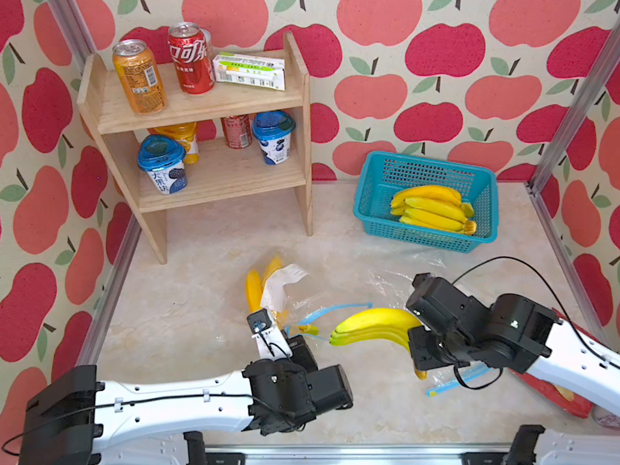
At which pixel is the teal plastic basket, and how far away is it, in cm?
(426, 202), 104.5 cm
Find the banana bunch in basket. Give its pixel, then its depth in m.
(442, 208), 1.043 m
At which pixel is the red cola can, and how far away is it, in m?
(194, 67), 0.747 m
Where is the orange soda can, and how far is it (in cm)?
(136, 63), 66.8 cm
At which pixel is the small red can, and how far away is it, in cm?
(237, 130), 96.2 cm
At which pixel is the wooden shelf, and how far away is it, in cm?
(221, 175), 97.4 cm
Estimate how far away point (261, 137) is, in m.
0.90
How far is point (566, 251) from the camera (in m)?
1.13
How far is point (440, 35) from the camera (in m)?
0.95
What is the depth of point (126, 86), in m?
0.70
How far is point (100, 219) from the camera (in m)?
1.04
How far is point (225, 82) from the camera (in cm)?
80.6
